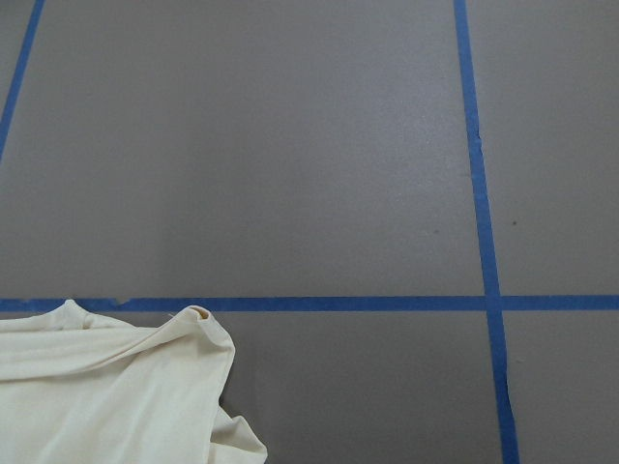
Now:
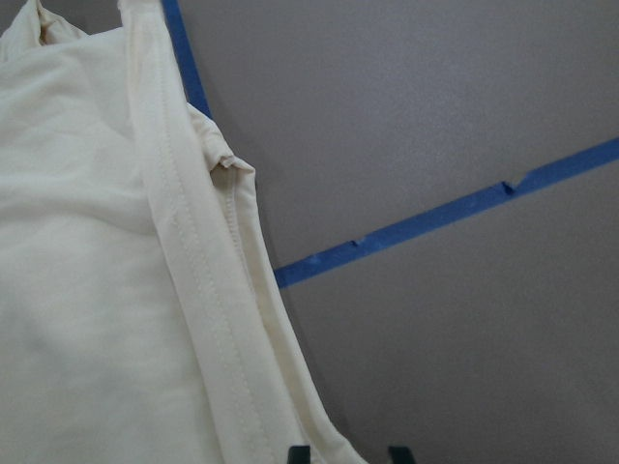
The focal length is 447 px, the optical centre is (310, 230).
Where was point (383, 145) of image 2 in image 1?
[73, 244]
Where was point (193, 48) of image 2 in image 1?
[13, 121]
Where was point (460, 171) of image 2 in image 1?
[100, 281]
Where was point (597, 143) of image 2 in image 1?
[177, 296]
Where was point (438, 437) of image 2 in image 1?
out of view
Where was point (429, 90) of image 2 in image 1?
[119, 219]
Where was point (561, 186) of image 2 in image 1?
[143, 314]
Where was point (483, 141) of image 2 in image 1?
[123, 267]
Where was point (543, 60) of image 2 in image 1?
[188, 228]
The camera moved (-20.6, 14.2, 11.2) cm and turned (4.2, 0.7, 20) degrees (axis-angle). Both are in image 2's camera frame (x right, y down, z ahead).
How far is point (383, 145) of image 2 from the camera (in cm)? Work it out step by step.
Same point in image 1: (73, 244)
Lens distortion: small
With the camera's turn undone = (73, 244) rotated by (-4.2, -0.7, -20) degrees = (88, 359)
Shift in x = 88 - 383 = -295 px
Pixels from centre = 88 - 310 = -222 px
Depth = (focal length · move right - pixels from centre · move ahead) / shift = (447 · (-20.6) - (-222) · 11.2) / (-295) = (-9208.2 - (-2486.4)) / (-295) = -6721.8 / (-295) = 22.8 cm
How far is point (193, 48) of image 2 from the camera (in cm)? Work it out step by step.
Same point in image 1: (13, 121)
Lens distortion: small
With the camera's turn undone = (13, 121) rotated by (-4.2, -0.7, -20) degrees = (-7, 262)
Shift in y = 262 - 48 = 214 px
Pixels from centre = 262 - 230 = 32 px
Depth = (focal length · move down - pixels from centre · move ahead) / shift = (447 · 14.2 - 32 · 11.2) / 214 = (6347.4 - 358.4) / 214 = 5989 / 214 = 28.0 cm
